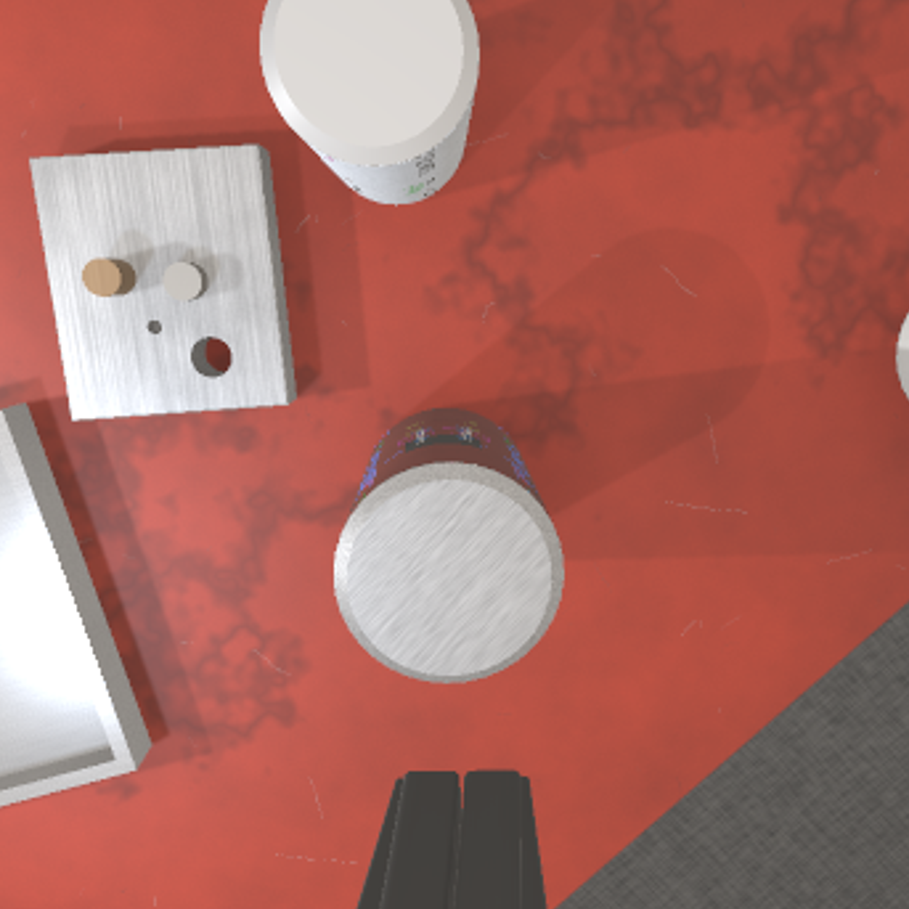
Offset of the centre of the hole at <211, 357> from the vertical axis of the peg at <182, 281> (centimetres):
2.8
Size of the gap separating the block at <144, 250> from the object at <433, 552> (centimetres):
3.6
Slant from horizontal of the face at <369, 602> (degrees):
0
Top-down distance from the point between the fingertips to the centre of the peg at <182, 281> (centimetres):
12.3
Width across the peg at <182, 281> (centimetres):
1.3
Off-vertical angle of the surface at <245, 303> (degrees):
90
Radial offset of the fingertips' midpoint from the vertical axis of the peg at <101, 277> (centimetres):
14.3
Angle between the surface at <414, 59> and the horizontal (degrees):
0
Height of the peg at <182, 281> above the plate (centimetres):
1.0
